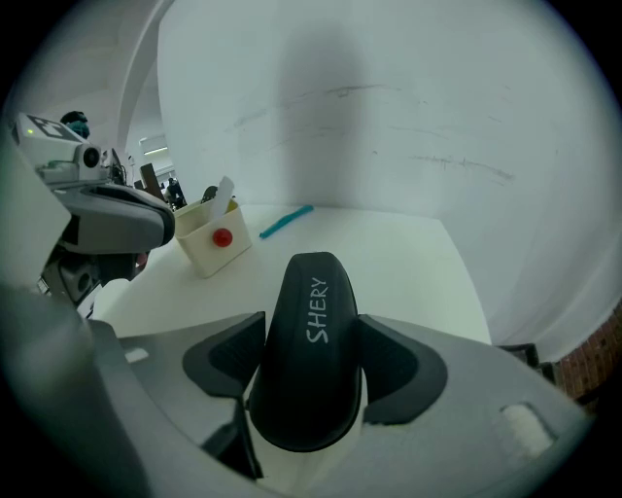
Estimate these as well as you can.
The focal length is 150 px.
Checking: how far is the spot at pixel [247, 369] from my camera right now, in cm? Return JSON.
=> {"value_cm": 7.8}
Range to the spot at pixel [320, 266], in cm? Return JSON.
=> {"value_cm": 13.1}
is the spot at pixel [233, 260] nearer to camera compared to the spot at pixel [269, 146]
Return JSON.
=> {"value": true}
